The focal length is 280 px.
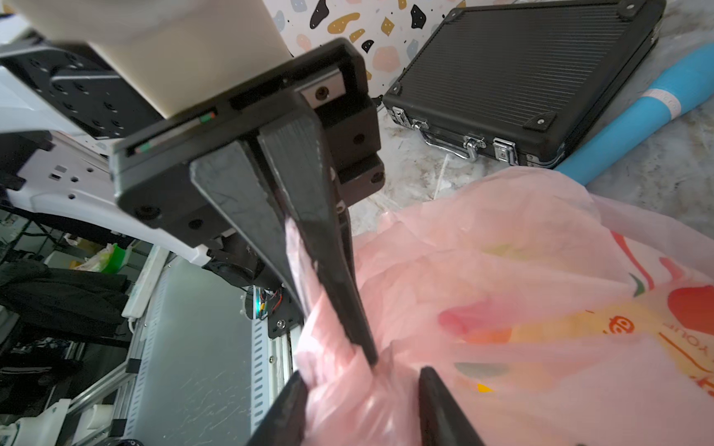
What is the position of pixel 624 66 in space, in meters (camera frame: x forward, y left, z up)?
(0.297, -0.293, 0.160)

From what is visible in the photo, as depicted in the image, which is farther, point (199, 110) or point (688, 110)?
point (688, 110)

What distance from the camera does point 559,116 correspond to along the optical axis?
29.2 cm

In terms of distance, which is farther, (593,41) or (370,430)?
(593,41)

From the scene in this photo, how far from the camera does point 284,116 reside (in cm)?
9.6

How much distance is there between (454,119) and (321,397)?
1.239 feet

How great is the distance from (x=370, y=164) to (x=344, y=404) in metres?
0.10

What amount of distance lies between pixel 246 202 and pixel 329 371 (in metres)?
0.05

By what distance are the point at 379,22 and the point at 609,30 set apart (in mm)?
388

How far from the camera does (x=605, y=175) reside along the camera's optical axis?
29.7cm

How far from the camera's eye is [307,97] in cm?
11.2

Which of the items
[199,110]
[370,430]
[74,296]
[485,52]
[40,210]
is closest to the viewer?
[370,430]

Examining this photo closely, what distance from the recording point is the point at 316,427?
0.244 ft

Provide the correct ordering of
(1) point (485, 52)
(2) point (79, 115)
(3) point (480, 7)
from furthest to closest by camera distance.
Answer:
(3) point (480, 7)
(1) point (485, 52)
(2) point (79, 115)

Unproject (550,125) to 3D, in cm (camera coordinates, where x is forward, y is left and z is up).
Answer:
(29.3, -20.8, 9.7)

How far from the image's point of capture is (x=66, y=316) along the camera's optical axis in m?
1.98

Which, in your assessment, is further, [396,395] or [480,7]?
[480,7]

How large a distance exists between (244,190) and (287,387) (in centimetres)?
5.8

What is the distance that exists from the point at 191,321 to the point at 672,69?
2.779 feet

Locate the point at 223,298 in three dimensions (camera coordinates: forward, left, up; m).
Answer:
(0.599, 0.282, -0.149)

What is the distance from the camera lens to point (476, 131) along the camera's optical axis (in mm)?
354

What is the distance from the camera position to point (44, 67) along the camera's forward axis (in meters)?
0.16

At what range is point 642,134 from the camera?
27.3cm
